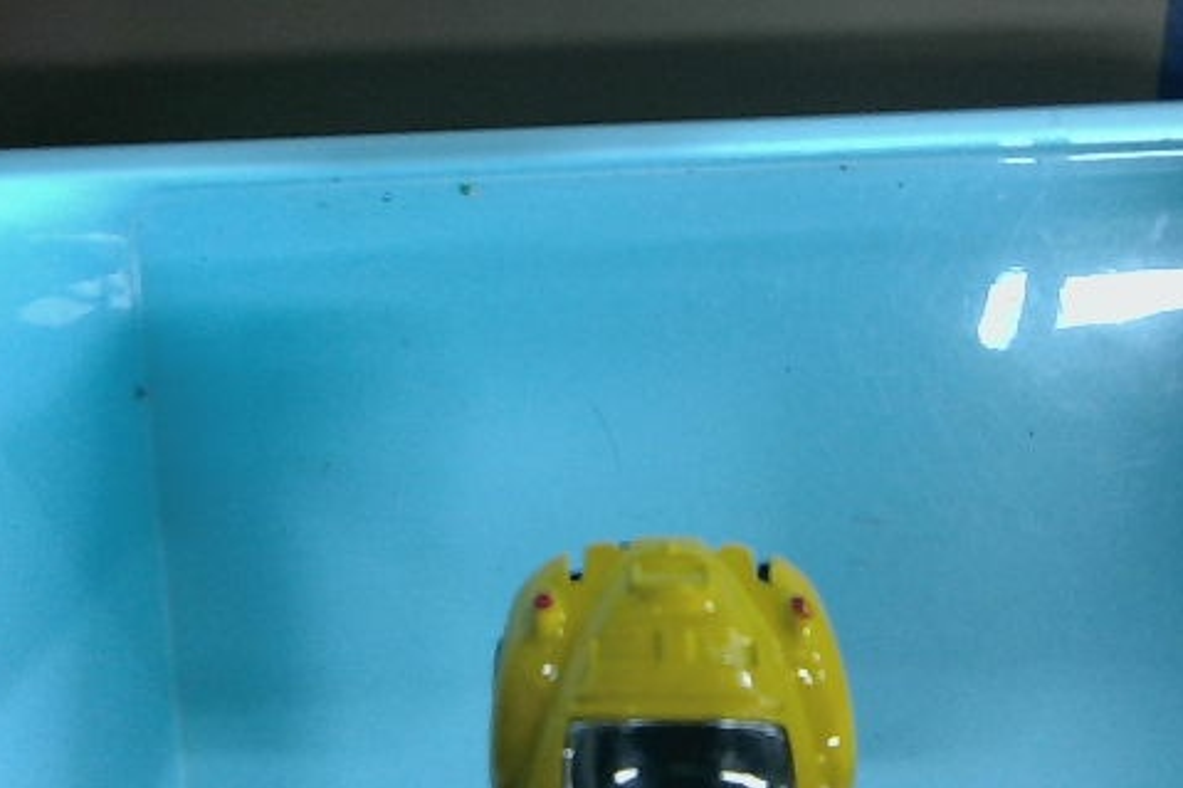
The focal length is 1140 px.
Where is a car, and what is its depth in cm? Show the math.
Position in the image: (670, 687)
Edges: (492, 712), (850, 712)
Span in the image = 850 - 492 = 358 px
True span ≈ 4.4 cm
Distance = focal length × true span / span in the image = 1140 × 4.4 / 358 = 14.0 cm
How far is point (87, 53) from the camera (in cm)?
25.7
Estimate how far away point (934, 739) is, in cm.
28.1
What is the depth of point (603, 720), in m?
0.13
